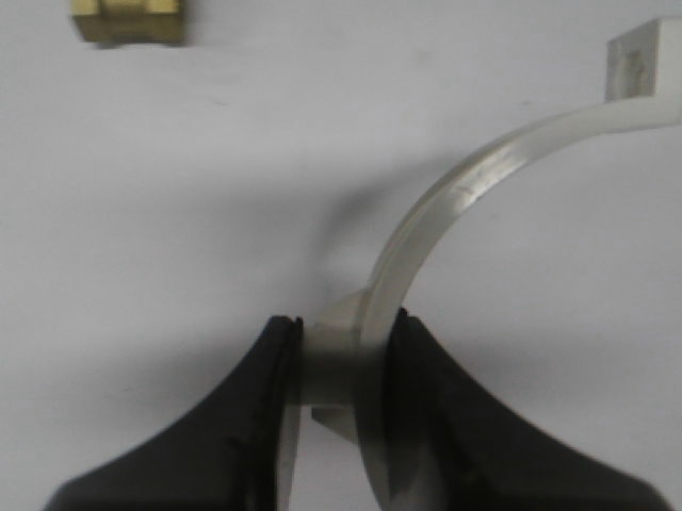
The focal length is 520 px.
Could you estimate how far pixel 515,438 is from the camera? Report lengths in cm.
Roughly 7.2 centimetres.
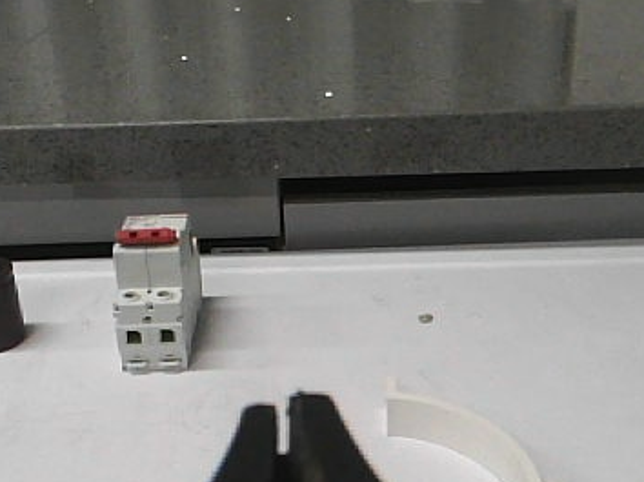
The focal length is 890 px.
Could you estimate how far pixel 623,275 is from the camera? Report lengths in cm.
Roughly 55.1 centimetres.
